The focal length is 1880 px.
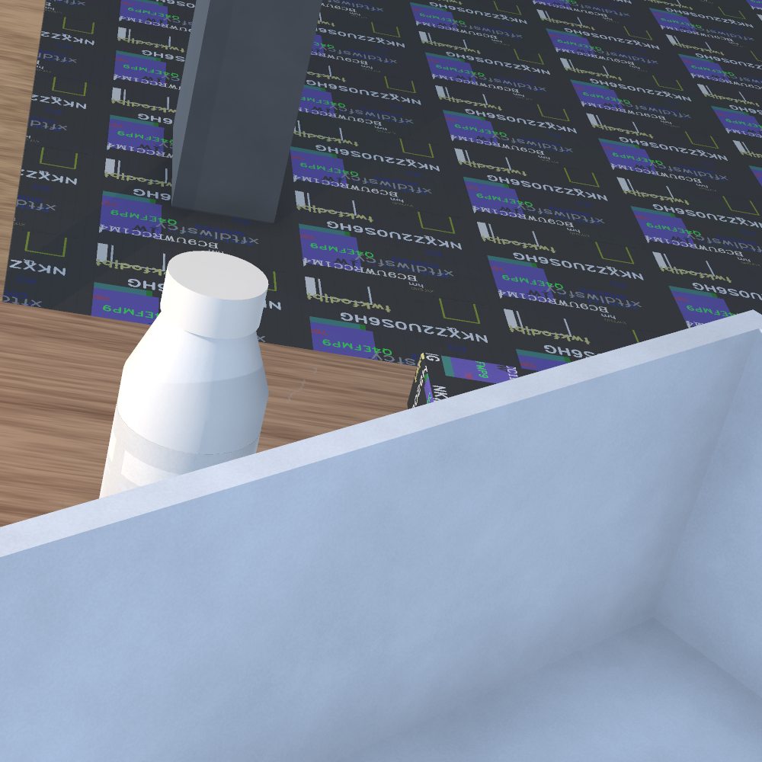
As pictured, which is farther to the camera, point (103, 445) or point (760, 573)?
point (103, 445)

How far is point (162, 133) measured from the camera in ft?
8.68

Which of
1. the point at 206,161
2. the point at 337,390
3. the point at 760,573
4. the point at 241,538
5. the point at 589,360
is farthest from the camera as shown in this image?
the point at 206,161

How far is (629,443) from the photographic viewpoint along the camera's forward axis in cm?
58.3

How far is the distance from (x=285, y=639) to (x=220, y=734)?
0.102 feet

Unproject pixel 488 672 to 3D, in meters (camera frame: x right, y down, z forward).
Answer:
(0.034, 0.092, 0.595)

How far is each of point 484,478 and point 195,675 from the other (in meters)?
0.10

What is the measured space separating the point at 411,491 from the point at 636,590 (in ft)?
0.51

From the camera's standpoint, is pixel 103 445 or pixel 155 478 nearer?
pixel 155 478

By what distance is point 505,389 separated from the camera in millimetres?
530

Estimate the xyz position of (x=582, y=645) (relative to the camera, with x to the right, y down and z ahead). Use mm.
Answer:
(68, 89, 632)

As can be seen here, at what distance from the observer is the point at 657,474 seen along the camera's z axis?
0.61 metres

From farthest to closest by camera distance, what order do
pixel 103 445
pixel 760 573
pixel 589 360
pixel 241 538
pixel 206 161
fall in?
1. pixel 206 161
2. pixel 103 445
3. pixel 760 573
4. pixel 589 360
5. pixel 241 538

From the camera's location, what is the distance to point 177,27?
9.963ft

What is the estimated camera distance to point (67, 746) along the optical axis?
1.514 feet

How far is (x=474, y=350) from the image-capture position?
2286 mm

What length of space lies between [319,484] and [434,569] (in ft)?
0.24

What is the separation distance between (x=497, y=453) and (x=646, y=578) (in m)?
0.13

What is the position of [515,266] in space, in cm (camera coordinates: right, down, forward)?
(18.0, -15.4, 252.6)

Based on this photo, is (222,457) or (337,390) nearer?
(222,457)

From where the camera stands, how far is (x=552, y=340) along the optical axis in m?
2.36

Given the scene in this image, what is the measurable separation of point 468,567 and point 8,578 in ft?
0.57

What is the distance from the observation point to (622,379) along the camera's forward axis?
0.56 metres
